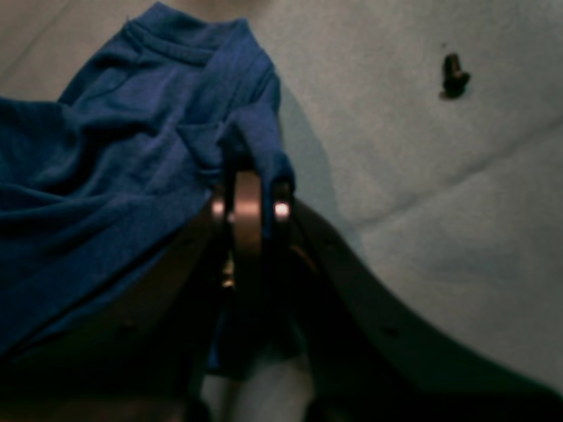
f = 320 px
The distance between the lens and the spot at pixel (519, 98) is 122 mm.
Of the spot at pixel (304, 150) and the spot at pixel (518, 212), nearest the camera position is the spot at pixel (518, 212).
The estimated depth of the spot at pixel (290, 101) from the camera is 145 mm.
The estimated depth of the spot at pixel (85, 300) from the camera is 139 mm.
